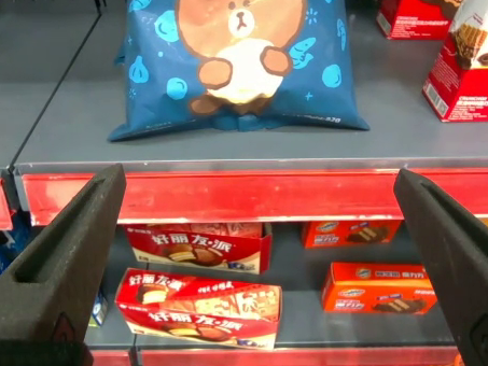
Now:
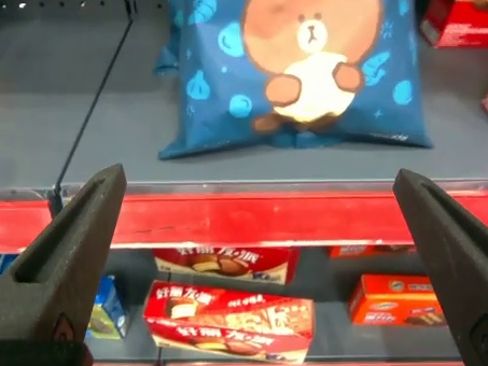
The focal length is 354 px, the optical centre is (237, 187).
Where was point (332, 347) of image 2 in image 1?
[300, 332]
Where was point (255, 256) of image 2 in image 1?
[228, 246]
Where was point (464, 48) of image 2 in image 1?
[415, 40]
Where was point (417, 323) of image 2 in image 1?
[386, 310]
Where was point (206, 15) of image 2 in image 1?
[143, 2]
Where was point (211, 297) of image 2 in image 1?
[182, 284]
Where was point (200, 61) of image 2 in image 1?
[139, 47]
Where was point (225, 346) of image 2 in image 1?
[197, 331]
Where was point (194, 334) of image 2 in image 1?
[165, 319]
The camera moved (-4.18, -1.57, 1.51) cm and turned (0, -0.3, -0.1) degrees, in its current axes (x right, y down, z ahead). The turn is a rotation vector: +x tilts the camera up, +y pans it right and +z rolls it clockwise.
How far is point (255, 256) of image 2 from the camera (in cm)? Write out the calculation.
Match in image 1: (228, 246)
Lens distortion: small
Without the rotation = (228, 246) rotated by (0, 0.3, 0.1) degrees = (230, 246)
Disparity in x = 230 − 255 = -25 px
Pixels from centre = 230 − 237 = -7 px
Depth = (focal length × move right − pixels from centre × move ahead) ÷ disparity = (354 × (-4.18) − (-7) × 1.51) ÷ (-25) = (-1479.72 − (-10.57)) ÷ (-25) = -1469.15 ÷ (-25) = 58.8 cm
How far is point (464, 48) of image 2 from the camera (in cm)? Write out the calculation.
Match in image 1: (415, 40)
Lens distortion: small
Without the rotation = (415, 40) rotated by (0, 0.3, 0.1) degrees = (418, 40)
Disparity in x = 418 − 464 = -46 px
Pixels from centre = 418 − 237 = 181 px
Depth = (focal length × move right − pixels from centre × move ahead) ÷ disparity = (354 × (-4.18) − 181 × 1.51) ÷ (-46) = (-1479.72 − 273.31) ÷ (-46) = -1753.03 ÷ (-46) = 38.1 cm
